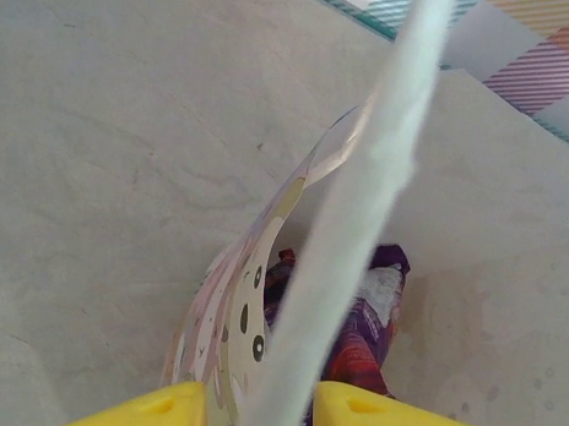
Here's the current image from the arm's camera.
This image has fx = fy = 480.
Question: If I'm looking through this camera, how far away is the surface at (x=534, y=47)? Give it in cm. No need to be exact.
Answer: 54 cm

Question: is the surface at (x=524, y=421) further away than 10 cm from cam
True or false?
Answer: True

Question: From where this photo was taken, how far away is the surface at (x=169, y=33)? Give it in cm. No need to be exact.
Answer: 42 cm

